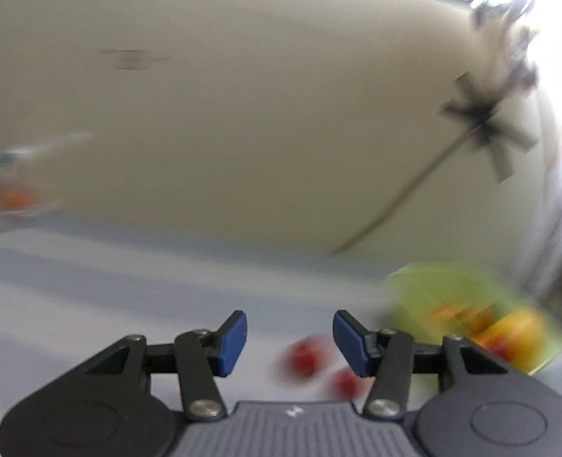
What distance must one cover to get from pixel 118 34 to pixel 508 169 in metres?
0.620

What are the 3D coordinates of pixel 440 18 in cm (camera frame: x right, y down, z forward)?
(21.2, -29.5, 29.7)

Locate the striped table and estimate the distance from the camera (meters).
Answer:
(84, 293), 0.233 meters

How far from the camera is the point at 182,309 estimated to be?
252 millimetres

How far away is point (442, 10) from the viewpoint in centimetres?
29.2

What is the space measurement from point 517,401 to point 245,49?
369 millimetres

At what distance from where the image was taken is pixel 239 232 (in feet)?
1.316

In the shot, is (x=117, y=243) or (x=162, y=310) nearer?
(x=162, y=310)

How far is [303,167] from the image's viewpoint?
0.375 m

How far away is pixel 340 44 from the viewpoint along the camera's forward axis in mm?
311

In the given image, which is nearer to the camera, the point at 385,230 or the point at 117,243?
the point at 117,243

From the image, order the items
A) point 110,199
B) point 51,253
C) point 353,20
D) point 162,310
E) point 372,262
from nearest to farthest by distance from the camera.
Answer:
1. point 162,310
2. point 51,253
3. point 353,20
4. point 110,199
5. point 372,262

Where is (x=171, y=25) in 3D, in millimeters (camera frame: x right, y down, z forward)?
(-129, -236, 276)

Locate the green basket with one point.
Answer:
(442,289)

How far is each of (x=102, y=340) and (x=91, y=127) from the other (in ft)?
0.860

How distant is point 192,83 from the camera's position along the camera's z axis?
0.312 metres

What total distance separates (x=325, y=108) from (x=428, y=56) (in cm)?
16.8

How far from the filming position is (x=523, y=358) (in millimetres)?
185

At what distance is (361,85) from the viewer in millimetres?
337
